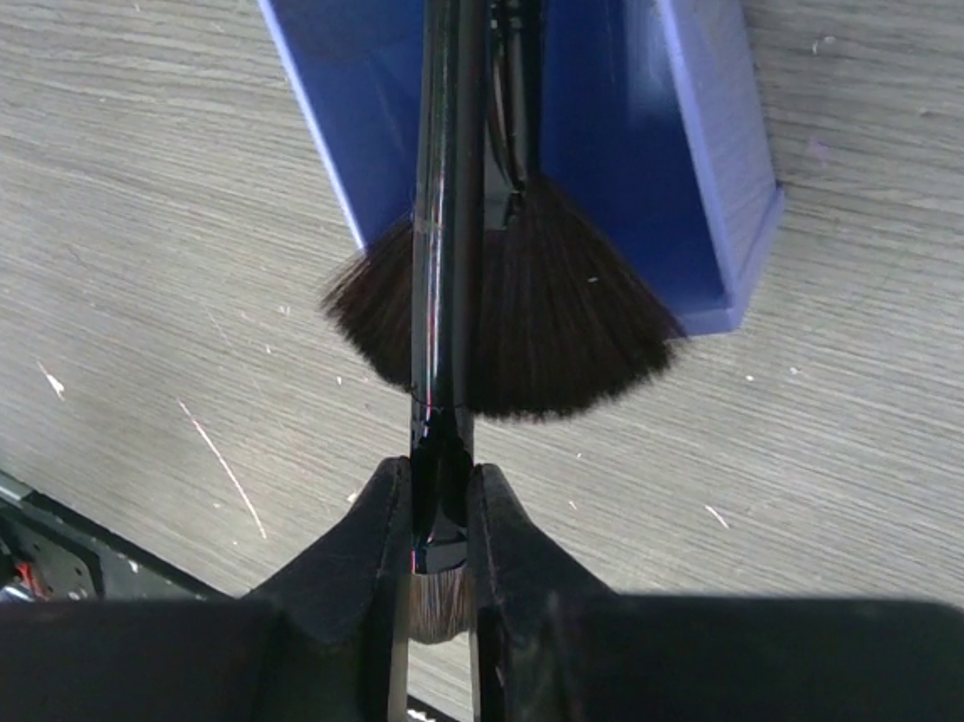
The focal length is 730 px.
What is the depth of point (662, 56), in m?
0.17
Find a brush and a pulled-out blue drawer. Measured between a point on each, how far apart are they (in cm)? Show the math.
Brush: at (444, 232), depth ≈ 12.2 cm
Pulled-out blue drawer: at (657, 156), depth ≈ 18.3 cm
Offset in the image plane ≈ 6.2 cm
Depth offset = 18.3 - 12.2 = 6.1 cm
Distance = sqrt(offset in the image plane^2 + depth offset^2) = sqrt(6.2^2 + 6.1^2) = 8.7 cm
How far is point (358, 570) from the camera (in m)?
0.09
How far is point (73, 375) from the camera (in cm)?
37.1
